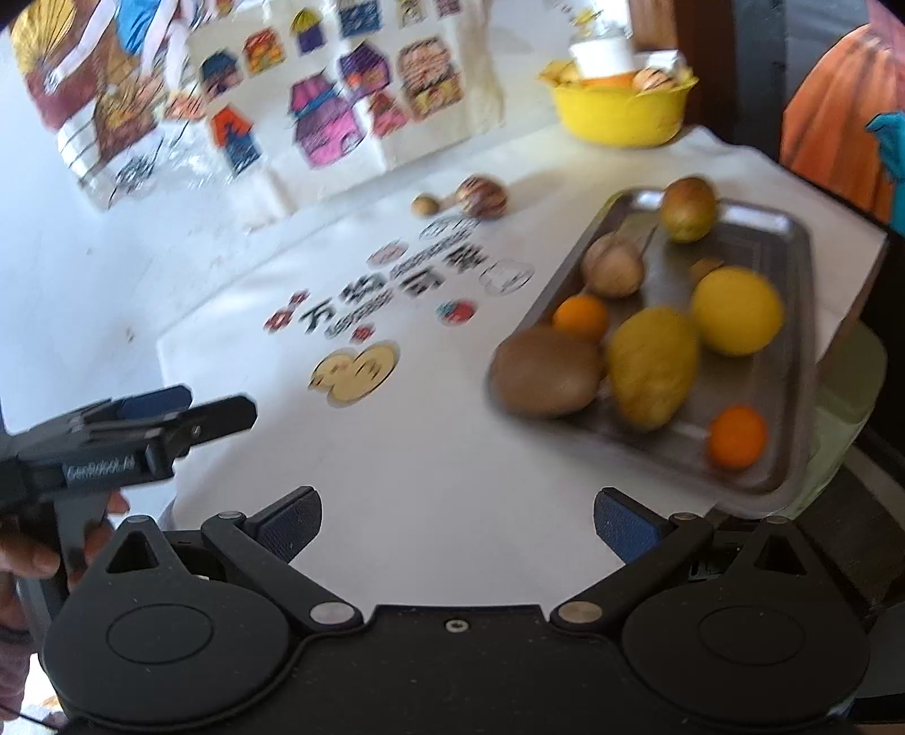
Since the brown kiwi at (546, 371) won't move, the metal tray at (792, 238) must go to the left in the image to meet it.
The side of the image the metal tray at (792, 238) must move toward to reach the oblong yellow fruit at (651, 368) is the left.
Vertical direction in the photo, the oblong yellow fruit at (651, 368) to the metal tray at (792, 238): up.
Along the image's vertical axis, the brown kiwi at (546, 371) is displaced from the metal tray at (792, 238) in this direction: down.
